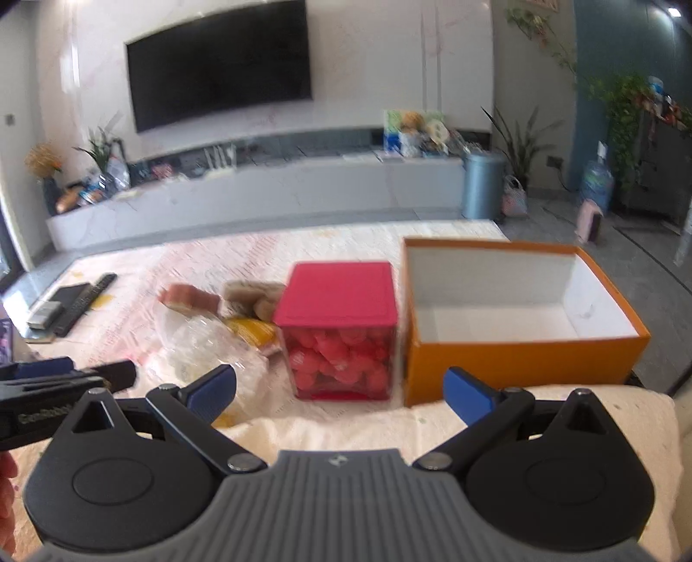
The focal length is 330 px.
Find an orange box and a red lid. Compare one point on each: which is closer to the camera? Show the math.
Orange box: pixel (510, 313), depth ≈ 45.5 cm
Red lid: pixel (330, 293), depth ≈ 32.6 cm
Compare the depths: 32.6 < 45.5
Closer to the camera: red lid
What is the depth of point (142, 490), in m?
0.044
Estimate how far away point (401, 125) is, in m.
1.733
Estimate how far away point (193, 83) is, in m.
1.479
